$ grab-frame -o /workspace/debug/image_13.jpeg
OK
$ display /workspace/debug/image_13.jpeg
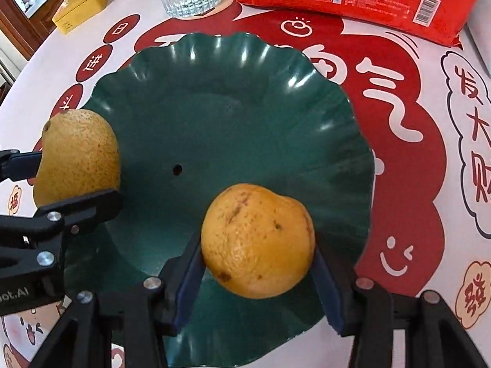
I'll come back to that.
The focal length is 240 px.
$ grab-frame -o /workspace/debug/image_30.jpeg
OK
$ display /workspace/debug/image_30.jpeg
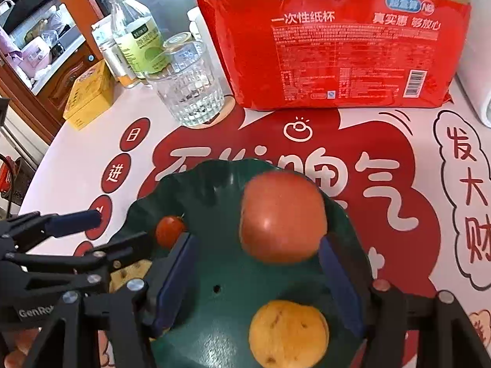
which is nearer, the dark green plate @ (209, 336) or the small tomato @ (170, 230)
The dark green plate.
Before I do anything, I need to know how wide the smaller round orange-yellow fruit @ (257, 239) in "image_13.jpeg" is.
5.0 cm.
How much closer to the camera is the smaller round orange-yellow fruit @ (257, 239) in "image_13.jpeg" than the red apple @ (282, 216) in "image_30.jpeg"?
6.0 cm.
